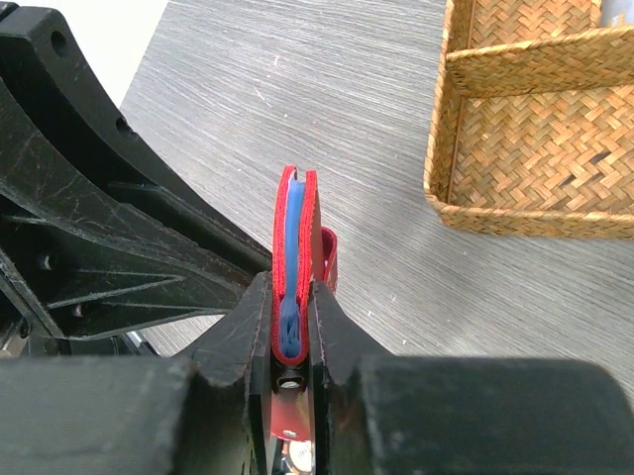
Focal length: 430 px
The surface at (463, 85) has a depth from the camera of 30.7cm.
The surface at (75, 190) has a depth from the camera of 12.2cm.
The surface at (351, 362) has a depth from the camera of 7.8cm.
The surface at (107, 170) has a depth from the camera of 14.6cm.
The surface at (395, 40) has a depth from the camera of 37.1cm.
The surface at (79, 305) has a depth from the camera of 15.7cm.
